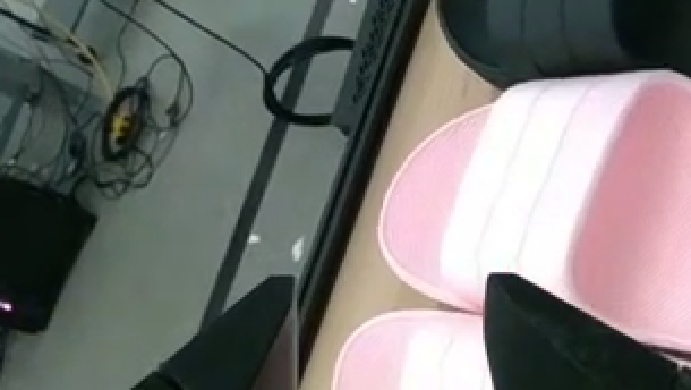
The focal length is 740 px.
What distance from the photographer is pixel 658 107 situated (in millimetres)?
252

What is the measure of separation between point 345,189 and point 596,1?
33.5 cm

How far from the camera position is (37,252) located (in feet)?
7.98

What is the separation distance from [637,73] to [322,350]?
0.37m

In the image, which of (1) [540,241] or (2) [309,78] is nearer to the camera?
(1) [540,241]

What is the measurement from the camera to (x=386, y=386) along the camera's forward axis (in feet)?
0.97

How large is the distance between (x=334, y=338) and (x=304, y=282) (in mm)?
52

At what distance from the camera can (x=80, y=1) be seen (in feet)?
9.49

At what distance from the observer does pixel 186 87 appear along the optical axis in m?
2.42

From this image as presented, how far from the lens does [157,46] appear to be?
2622 millimetres

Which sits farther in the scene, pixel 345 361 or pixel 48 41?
pixel 48 41

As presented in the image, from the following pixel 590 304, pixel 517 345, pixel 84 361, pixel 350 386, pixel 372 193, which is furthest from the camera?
pixel 84 361

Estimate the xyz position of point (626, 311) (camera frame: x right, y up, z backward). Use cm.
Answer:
(9.4, -3.9, -25.0)

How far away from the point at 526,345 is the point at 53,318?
2.68 m

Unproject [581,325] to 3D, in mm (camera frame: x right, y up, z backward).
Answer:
(27, -15, -87)

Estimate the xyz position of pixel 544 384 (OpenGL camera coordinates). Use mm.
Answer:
(22, -21, -84)

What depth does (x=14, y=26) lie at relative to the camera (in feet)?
9.46

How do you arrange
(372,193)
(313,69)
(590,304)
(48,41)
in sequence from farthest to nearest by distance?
(48,41)
(313,69)
(372,193)
(590,304)

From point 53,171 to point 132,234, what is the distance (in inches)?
20.39

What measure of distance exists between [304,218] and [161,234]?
0.60 m

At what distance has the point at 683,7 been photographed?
0.28 metres

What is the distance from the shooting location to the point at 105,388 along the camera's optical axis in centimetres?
222.3
